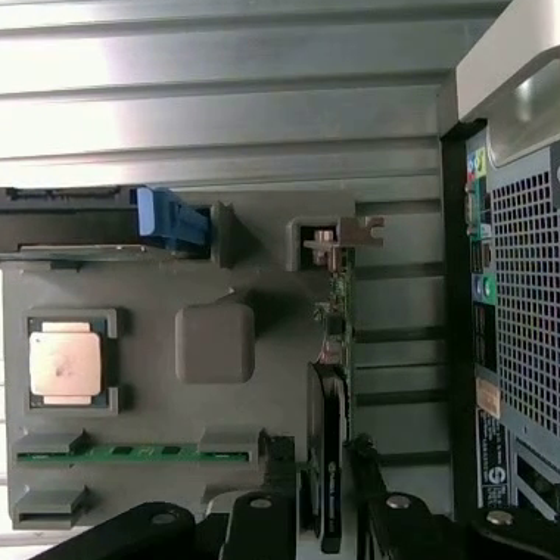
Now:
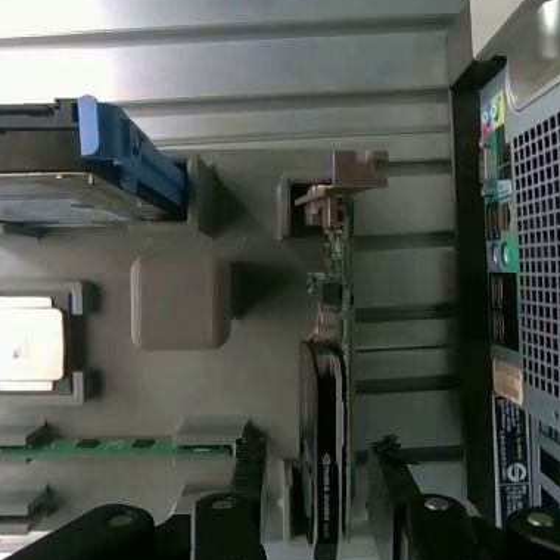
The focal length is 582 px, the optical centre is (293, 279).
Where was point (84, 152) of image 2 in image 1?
[143, 232]
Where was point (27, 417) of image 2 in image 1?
[68, 427]
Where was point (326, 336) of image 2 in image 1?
[331, 361]
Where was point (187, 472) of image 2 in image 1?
[209, 475]
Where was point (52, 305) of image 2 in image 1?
[90, 330]
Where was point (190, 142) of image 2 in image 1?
[208, 183]
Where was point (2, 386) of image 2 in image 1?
[46, 400]
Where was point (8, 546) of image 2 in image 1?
[49, 539]
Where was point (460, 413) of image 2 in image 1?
[448, 423]
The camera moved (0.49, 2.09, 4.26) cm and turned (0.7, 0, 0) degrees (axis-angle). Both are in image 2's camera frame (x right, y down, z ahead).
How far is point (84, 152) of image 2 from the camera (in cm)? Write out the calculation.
Match in image 1: (143, 232)
Lens distortion: small
Without the rotation = (143, 232) rotated by (-0.7, 0, 0) degrees = (143, 239)
Disparity in y = 239 - 152 = 87 px
Pixels from centre = 239 - 279 = -40 px
Depth = (focal length * move down - pixels from centre * move ahead) / disparity = (582 * 2.09 - (-40) * 4.26) / 87 = (1216.38 - (-170.4)) / 87 = 1386.78 / 87 = 15.9 cm
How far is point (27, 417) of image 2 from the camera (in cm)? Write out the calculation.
Match in image 1: (68, 427)
Lens distortion: small
Without the rotation = (68, 427) rotated by (-0.7, 0, 0) degrees = (67, 435)
Disparity in x = 67 - 27 = 40 px
Pixels from centre = 67 - 293 = -226 px
Depth = (focal length * move right - pixels from centre * move ahead) / disparity = (582 * 0.49 - (-226) * 4.26) / 40 = (285.18 - (-962.76)) / 40 = 1247.94 / 40 = 31.2 cm
